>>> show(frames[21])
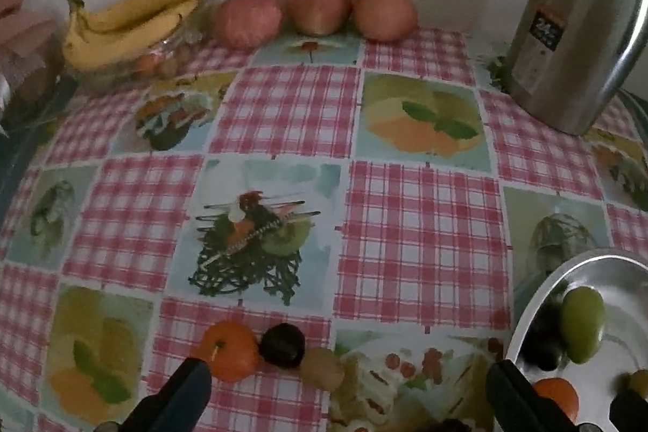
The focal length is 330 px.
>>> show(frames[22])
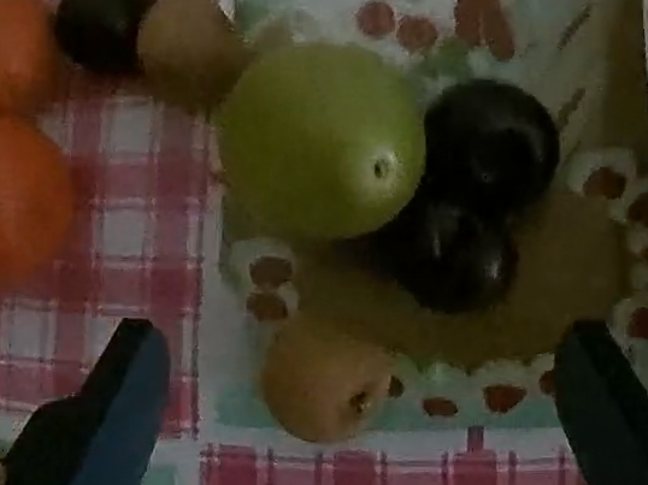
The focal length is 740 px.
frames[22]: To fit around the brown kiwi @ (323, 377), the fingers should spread 2.4 centimeters.
